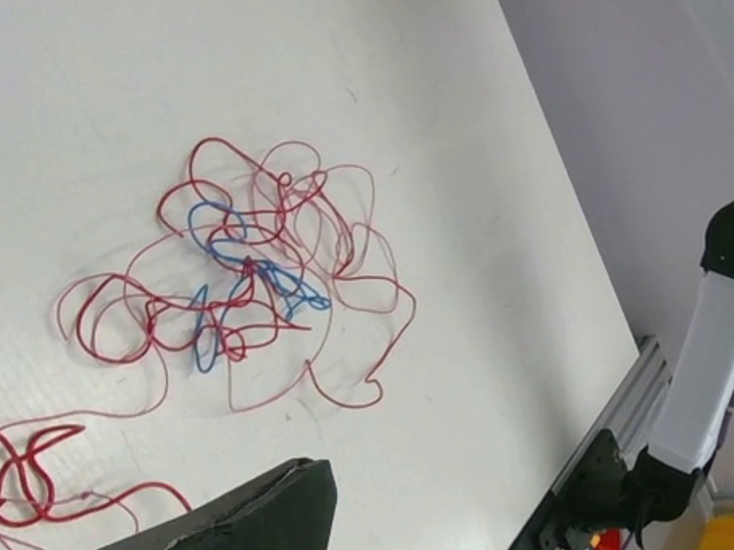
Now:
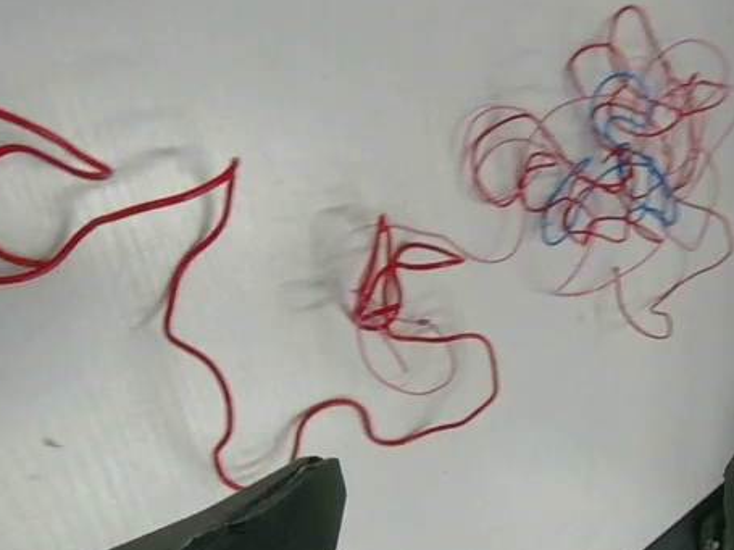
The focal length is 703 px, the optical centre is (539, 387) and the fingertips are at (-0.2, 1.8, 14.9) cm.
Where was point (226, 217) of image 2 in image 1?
out of view
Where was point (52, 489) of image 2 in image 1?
out of view
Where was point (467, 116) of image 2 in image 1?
[55, 299]
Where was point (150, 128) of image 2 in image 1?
out of view
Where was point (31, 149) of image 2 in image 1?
out of view
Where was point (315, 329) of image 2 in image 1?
out of view
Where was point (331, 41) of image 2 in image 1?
out of view
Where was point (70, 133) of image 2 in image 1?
out of view
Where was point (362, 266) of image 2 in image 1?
out of view
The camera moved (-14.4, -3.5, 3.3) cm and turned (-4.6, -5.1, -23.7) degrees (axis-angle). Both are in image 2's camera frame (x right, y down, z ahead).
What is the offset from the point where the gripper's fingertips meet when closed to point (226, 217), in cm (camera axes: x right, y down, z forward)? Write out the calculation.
Match in image 1: out of view, so can't triangulate
Depth by eye: about 27.5 cm
Right of the camera: about -12.4 cm
Down from the camera: about -6.7 cm
From the fingertips = (right, down, depth) - fingertips = (-12.4, -6.7, 27.5) - (-0.2, 1.8, 14.9) = (-12.2, -8.5, 12.6) cm
If I closed now, would that point be between the fingertips? no
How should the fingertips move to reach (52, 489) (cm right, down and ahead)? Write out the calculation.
Match in image 1: out of view, so can't triangulate
Depth by eye: about 25.5 cm
Right of the camera: about -18.0 cm
Down from the camera: about 3.7 cm
From the fingertips = (right, down, depth) - fingertips = (-18.0, 3.7, 25.5) - (-0.2, 1.8, 14.9) = (-17.8, 1.9, 10.6) cm
If I closed now, would that point be between the fingertips? no
